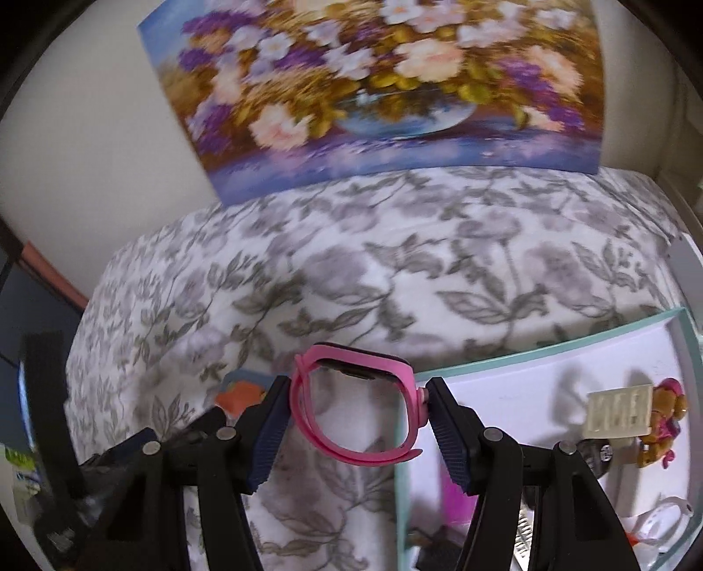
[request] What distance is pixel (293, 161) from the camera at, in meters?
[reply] 0.319 m
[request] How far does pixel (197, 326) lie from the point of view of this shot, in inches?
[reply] 10.7 in
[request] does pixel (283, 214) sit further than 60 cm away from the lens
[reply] Nope
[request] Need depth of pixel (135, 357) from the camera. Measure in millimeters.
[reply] 282 mm
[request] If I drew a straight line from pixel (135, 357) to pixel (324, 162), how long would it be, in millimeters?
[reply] 373 mm
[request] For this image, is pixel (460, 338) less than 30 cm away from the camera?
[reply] Yep
